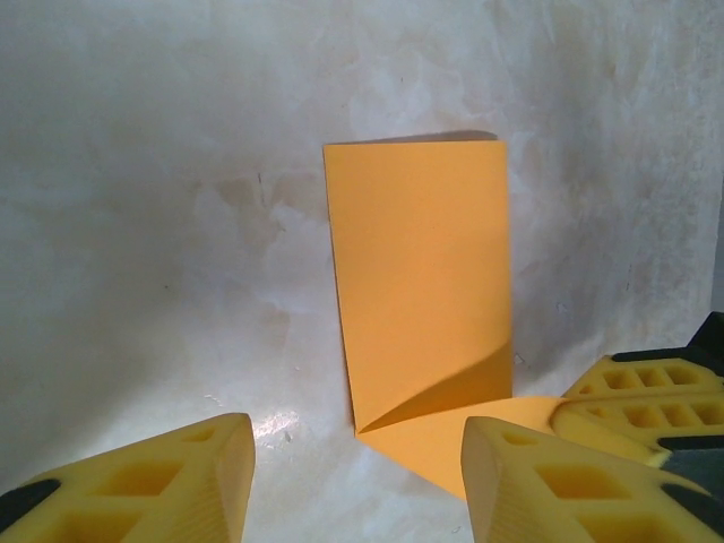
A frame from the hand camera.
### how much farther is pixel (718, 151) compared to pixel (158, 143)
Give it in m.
Approximately 0.397 m.

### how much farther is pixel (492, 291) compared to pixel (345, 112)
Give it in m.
Approximately 0.063 m.

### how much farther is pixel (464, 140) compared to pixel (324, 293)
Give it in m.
Approximately 0.041 m.

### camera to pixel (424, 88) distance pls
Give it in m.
Approximately 0.160 m.

